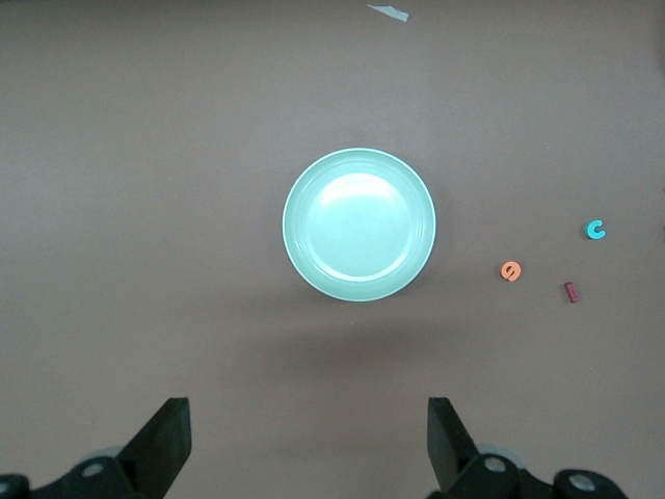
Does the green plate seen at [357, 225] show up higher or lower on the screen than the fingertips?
Higher
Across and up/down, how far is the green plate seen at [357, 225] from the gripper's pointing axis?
Right by 3.9 centimeters, then up by 6.8 centimeters
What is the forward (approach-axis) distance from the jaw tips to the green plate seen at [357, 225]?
About 38.2 centimeters
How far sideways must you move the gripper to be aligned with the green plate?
Right by 3.9 centimeters
